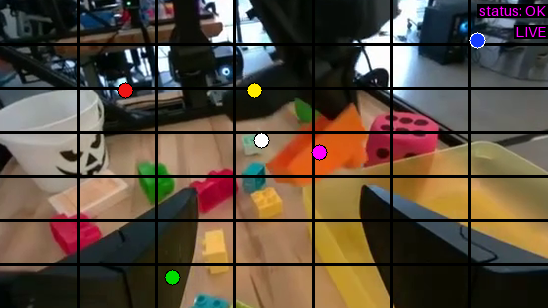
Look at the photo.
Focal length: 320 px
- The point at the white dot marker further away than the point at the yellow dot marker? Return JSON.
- {"value": true}
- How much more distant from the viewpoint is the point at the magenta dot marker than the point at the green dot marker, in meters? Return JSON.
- {"value_m": 0.196}
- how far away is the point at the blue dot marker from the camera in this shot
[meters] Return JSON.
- {"value_m": 3.467}
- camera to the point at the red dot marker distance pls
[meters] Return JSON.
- {"value_m": 2.812}
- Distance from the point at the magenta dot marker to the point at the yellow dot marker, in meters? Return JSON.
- {"value_m": 0.083}
